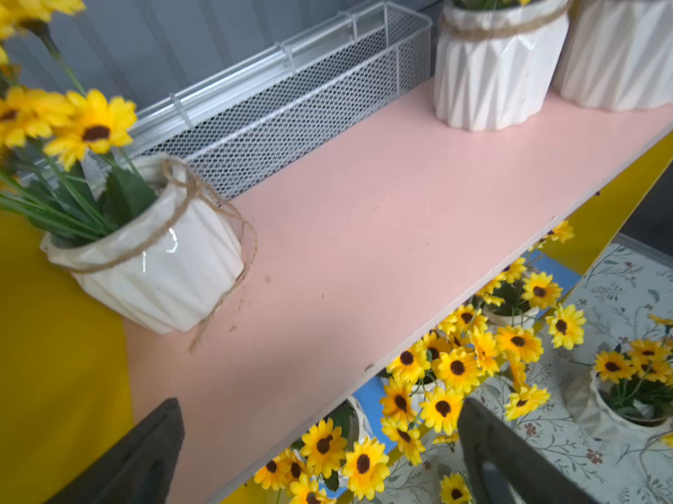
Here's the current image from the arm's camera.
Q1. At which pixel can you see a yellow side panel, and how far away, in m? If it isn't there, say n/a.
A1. (2, 349), 0.108 m

